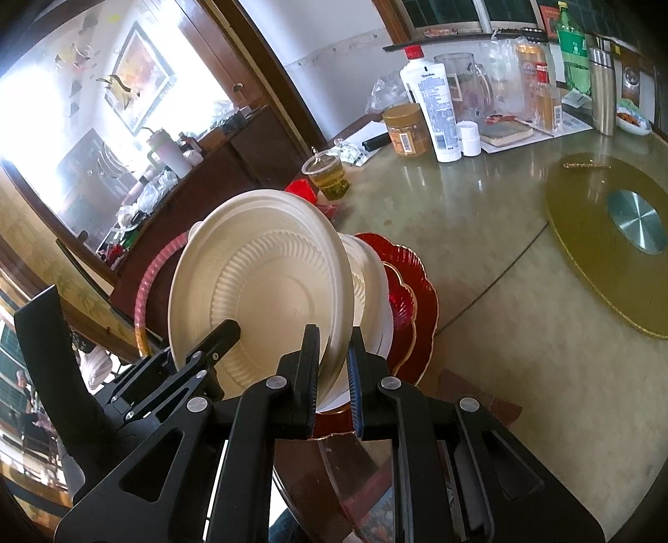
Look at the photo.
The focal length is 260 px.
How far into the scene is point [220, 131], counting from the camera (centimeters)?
Maybe 102.2 cm.

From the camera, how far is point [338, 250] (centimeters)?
11.7 cm from the camera.

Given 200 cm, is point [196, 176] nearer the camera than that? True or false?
true

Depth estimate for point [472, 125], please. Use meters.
Depth: 0.302 m.

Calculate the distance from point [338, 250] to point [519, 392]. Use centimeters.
Roughly 20.7 cm.

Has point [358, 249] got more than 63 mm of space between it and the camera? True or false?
true

